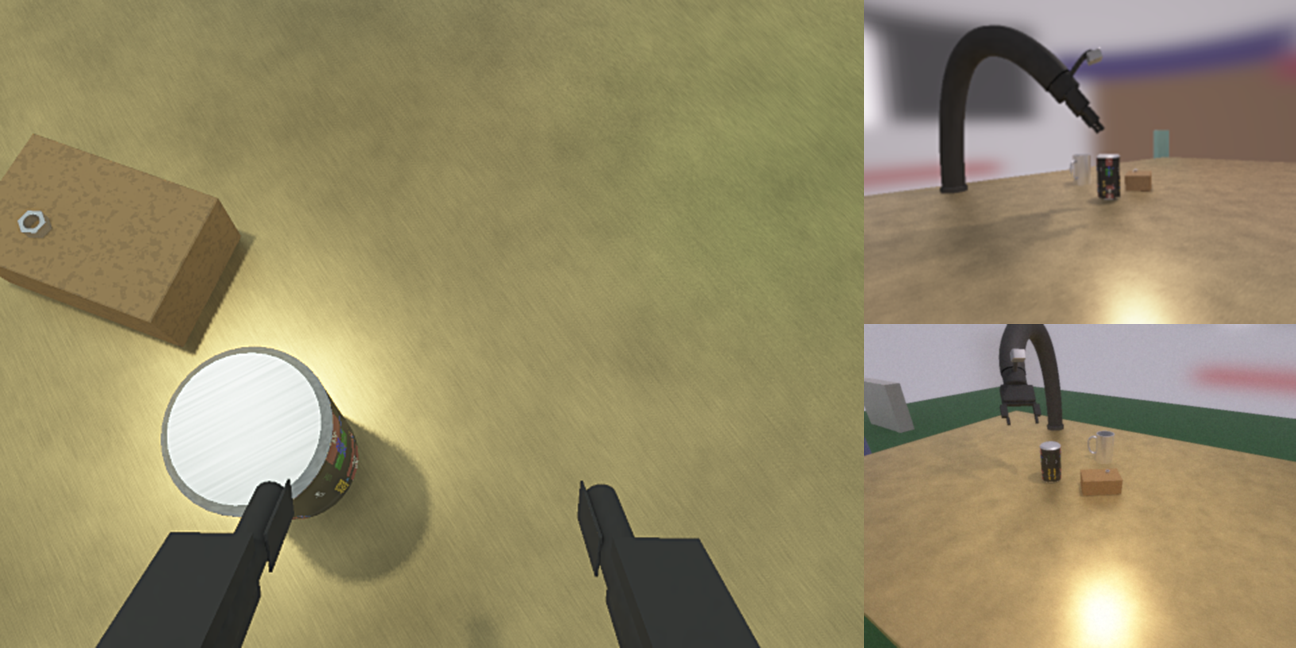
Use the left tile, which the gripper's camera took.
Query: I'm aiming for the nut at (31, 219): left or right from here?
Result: left
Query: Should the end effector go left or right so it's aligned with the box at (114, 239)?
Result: left
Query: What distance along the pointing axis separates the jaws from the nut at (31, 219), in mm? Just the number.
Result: 189
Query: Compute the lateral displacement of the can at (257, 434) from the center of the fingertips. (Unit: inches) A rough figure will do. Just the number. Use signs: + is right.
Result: -3
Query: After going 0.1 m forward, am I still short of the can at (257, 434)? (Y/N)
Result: N
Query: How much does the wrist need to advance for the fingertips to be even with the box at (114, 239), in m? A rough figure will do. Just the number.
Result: 0.19
